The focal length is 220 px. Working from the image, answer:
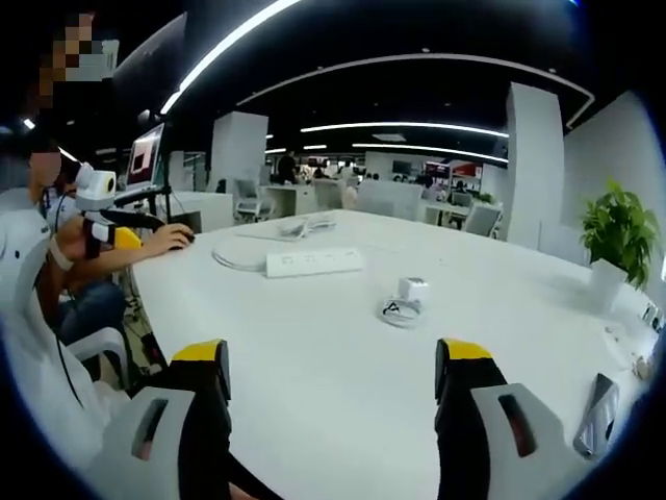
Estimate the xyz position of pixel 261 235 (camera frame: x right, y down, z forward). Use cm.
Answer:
(-22.8, -4.3, 68.3)

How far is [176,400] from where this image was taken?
4.9 centimetres

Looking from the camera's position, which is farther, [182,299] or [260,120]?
[260,120]

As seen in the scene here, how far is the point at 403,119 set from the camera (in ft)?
13.08

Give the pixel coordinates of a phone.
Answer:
(602, 404)

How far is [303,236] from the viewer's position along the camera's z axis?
69.8 cm

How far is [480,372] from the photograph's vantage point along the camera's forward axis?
0.07 m

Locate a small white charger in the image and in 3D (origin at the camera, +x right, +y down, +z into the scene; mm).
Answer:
(410, 292), at (123, 68, 329)

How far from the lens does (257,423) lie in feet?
0.45

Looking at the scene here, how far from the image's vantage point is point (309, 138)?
4.90 m

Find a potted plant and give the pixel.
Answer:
[614, 233]

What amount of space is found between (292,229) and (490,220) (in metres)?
1.68

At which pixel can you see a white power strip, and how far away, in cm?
(313, 261), 43.8 cm

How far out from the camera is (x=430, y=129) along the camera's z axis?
4.14 metres

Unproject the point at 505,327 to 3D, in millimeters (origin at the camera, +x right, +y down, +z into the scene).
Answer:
(278, 126, 257)

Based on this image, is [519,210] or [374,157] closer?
[519,210]

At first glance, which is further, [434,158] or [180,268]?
[434,158]

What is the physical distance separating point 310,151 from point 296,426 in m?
5.52

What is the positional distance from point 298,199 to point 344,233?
2.70 meters

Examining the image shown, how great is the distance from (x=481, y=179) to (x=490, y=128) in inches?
48.72

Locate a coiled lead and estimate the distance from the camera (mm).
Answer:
(396,309), 300 mm

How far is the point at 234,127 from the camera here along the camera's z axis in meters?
3.83
